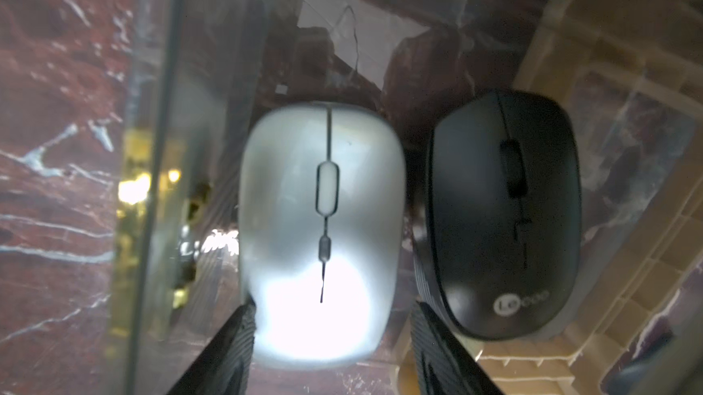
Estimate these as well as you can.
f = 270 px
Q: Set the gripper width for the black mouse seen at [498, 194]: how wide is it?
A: 6.2 cm
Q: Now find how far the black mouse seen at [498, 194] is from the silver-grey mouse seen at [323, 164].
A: 6.3 cm
